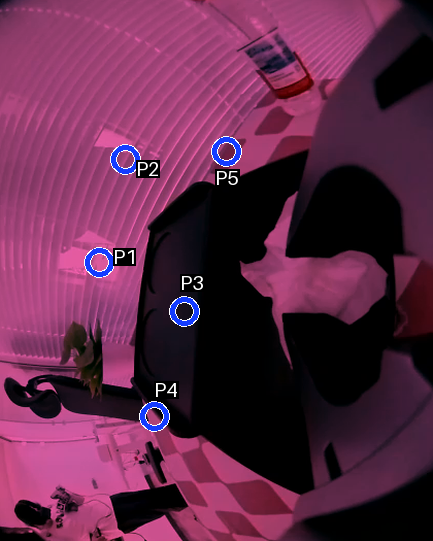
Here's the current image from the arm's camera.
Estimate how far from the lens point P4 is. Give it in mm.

259

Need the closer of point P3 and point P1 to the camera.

point P3

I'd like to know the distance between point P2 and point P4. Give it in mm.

547

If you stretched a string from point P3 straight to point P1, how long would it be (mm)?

308

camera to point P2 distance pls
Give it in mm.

234

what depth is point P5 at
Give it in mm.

265

